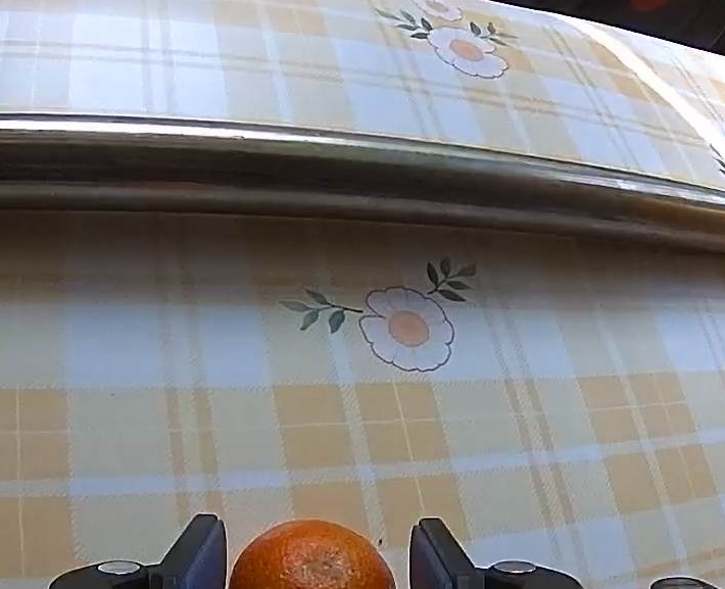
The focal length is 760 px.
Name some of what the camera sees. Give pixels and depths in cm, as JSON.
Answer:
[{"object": "long steel pole", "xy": [227, 154], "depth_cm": 21.2}]

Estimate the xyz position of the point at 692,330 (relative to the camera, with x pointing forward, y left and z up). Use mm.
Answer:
(286, -132, -12)

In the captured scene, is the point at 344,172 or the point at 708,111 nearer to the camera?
the point at 344,172

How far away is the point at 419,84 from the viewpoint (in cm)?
30.9

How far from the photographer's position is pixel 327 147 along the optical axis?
223mm

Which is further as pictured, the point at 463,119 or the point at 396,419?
the point at 463,119

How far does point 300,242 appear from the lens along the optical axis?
0.776 feet

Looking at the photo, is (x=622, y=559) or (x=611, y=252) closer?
(x=622, y=559)

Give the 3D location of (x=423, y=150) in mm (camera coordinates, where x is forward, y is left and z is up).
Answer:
(238, -19, 45)

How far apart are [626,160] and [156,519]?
26.3 cm

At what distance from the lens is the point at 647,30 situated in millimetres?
1074

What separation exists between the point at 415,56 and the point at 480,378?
0.515 ft

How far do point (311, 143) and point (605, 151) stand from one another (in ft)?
0.55

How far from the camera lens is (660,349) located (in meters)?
0.27

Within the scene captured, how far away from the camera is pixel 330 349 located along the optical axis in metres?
0.22

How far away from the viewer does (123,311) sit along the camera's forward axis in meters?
0.20

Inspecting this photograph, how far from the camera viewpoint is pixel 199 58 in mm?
272

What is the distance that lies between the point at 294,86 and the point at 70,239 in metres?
0.11
